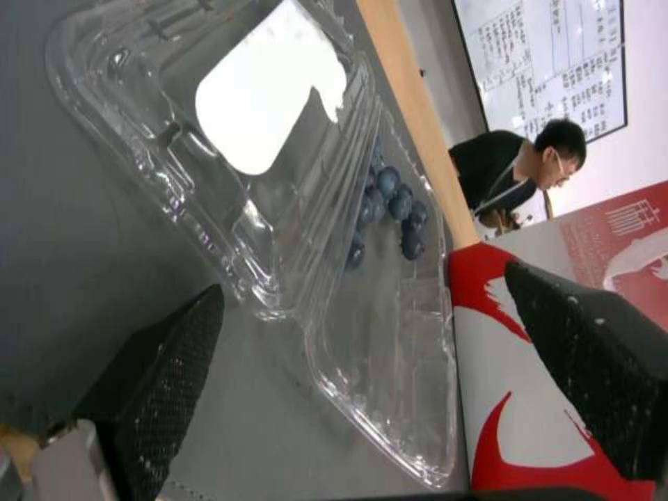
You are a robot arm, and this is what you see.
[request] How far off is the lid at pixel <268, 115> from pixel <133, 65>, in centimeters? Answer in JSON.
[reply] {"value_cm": 5.1}
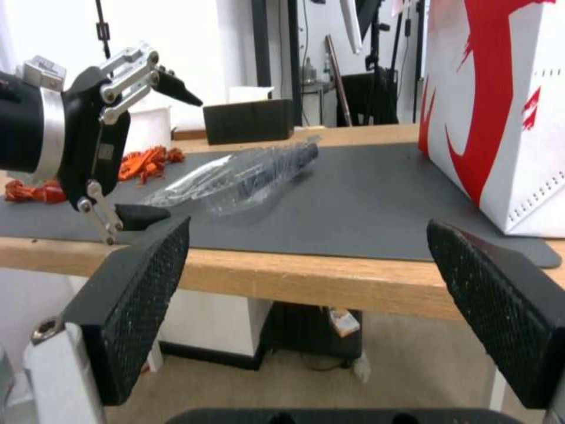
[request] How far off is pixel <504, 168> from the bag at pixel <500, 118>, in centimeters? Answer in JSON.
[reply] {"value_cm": 3.2}
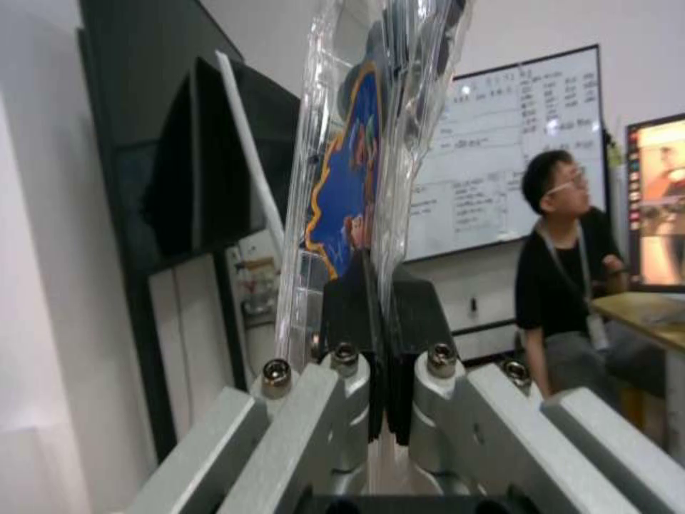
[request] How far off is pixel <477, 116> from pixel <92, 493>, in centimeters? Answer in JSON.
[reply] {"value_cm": 243.8}
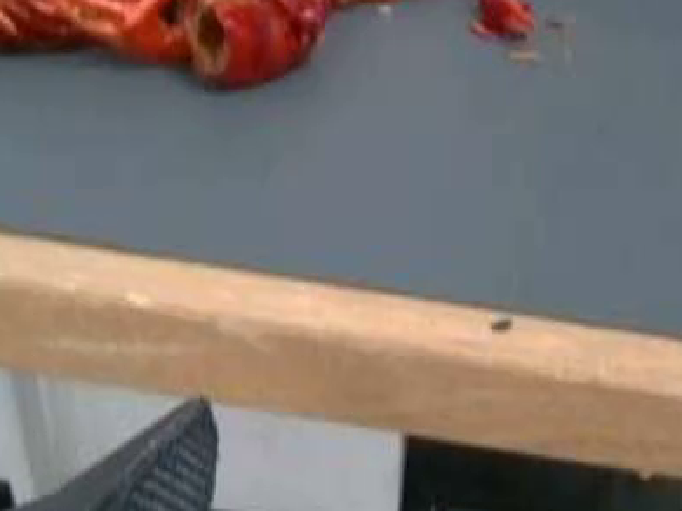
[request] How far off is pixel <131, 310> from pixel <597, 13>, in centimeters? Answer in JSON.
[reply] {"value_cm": 28.1}
